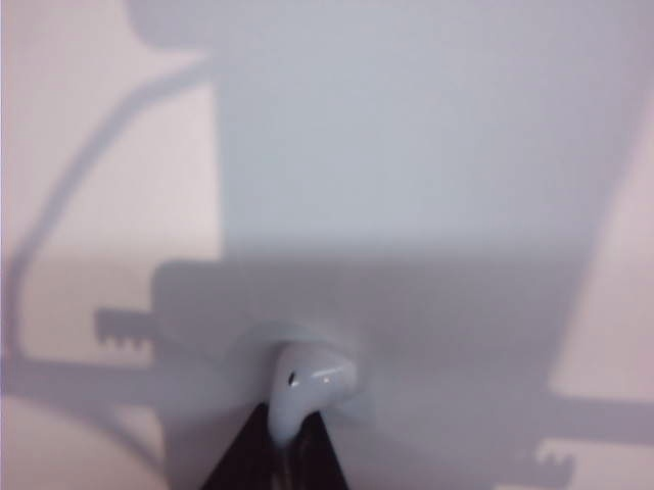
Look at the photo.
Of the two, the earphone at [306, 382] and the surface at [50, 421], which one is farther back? Farther: the surface at [50, 421]
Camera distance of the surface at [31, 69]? Its depth is about 90 millimetres.
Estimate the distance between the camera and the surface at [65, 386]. It's 110 millimetres away.
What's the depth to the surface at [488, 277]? 94 millimetres.
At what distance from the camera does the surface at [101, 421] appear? Estimated at 111 millimetres.
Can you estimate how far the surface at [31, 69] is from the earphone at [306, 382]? Looks like 81 millimetres.
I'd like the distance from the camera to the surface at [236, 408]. Looks like 107 millimetres.
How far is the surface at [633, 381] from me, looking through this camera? Looks like 98 millimetres.
